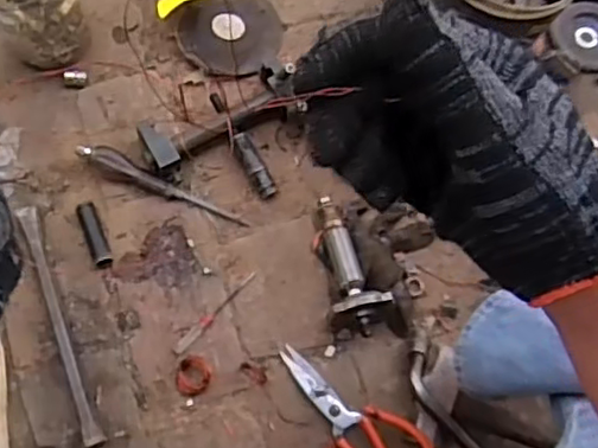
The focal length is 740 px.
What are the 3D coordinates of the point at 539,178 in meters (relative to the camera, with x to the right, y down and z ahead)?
(0.080, -0.015, 0.253)

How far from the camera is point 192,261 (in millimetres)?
807

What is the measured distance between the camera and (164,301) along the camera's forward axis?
793 millimetres

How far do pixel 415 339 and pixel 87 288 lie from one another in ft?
1.165

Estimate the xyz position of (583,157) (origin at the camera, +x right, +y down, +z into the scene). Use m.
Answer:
(0.098, -0.023, 0.263)

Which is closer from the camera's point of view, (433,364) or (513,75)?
(513,75)

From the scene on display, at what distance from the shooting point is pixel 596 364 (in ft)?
0.974

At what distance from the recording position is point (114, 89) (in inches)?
33.24

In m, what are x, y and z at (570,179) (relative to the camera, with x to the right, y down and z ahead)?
(0.091, -0.015, 0.257)

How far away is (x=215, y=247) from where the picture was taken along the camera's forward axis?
0.814 meters

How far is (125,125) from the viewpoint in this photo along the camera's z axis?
83.7cm

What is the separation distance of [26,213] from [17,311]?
4.15 inches

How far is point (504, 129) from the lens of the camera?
0.819ft

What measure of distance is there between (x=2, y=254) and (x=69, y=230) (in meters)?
0.544

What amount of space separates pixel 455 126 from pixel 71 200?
63.3cm

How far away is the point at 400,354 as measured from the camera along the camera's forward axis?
0.793m

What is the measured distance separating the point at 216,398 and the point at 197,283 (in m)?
0.125

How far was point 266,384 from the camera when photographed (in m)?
0.777

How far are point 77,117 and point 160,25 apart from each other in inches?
5.88

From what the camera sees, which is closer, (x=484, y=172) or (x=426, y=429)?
(x=484, y=172)
